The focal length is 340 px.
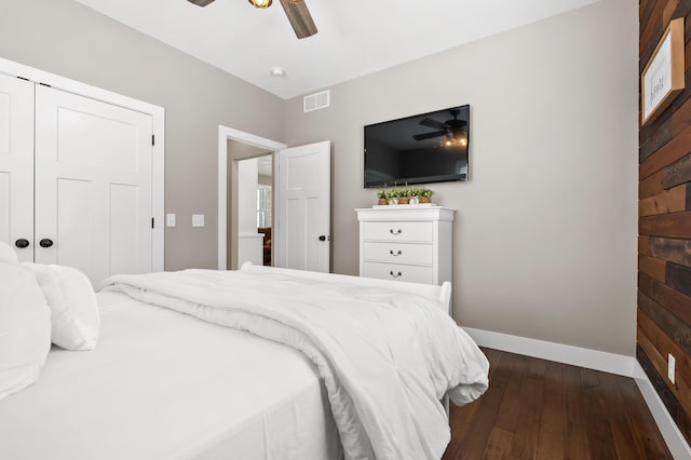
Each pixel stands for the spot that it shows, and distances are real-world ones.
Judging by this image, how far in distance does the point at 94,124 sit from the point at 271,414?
112 inches

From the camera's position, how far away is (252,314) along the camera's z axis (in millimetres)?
1098

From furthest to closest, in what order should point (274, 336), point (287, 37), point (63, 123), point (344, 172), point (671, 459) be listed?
point (344, 172)
point (287, 37)
point (63, 123)
point (671, 459)
point (274, 336)

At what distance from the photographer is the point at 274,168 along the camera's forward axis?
421 centimetres

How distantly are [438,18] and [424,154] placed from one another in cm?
110

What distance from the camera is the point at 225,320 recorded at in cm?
113

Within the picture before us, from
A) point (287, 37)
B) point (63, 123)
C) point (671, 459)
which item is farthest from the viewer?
point (287, 37)

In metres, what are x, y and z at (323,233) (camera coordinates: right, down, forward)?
(-0.24, 0.04, 3.74)

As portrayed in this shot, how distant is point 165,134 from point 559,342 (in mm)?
3706

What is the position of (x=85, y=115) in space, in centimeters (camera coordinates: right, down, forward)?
(-196, -87, 257)

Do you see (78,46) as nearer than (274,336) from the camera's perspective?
No

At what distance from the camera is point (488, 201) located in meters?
2.94

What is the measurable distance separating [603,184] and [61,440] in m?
3.08

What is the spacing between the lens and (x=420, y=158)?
3.27m

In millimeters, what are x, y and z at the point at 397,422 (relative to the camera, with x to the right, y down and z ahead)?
(139, 511, 906)

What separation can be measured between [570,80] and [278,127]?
2.99 metres

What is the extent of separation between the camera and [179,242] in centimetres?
316

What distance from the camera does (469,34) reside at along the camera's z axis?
2.92m

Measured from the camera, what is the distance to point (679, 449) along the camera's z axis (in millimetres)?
1464

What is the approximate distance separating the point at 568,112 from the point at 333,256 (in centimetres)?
254

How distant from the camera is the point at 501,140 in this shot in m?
2.88

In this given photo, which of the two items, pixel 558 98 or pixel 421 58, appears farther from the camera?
pixel 421 58

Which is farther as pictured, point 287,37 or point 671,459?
point 287,37
